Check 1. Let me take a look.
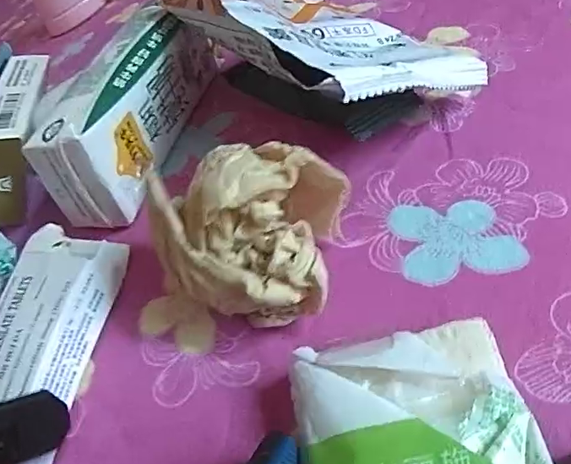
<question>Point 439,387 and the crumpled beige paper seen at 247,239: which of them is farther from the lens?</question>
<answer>the crumpled beige paper seen at 247,239</answer>
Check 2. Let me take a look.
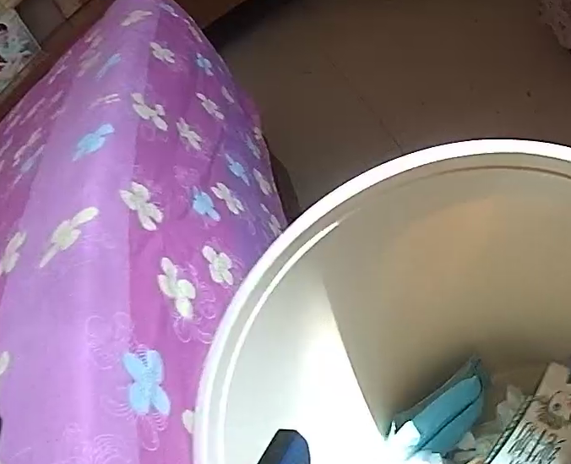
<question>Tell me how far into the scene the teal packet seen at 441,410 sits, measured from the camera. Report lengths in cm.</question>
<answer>about 36 cm</answer>
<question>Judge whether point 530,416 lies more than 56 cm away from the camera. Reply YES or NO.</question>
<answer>NO</answer>
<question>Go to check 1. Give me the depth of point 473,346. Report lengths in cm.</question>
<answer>about 12 cm</answer>
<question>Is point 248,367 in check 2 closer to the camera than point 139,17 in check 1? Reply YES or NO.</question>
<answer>NO</answer>
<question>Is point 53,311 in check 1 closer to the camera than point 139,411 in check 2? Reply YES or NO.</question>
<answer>YES</answer>
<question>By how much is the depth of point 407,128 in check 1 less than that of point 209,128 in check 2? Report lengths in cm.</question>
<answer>36 cm</answer>
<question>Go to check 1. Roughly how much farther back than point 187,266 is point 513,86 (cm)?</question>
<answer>about 5 cm</answer>
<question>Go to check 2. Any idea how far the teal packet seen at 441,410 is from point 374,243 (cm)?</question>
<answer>about 16 cm</answer>
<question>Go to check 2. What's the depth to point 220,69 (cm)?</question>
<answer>about 74 cm</answer>
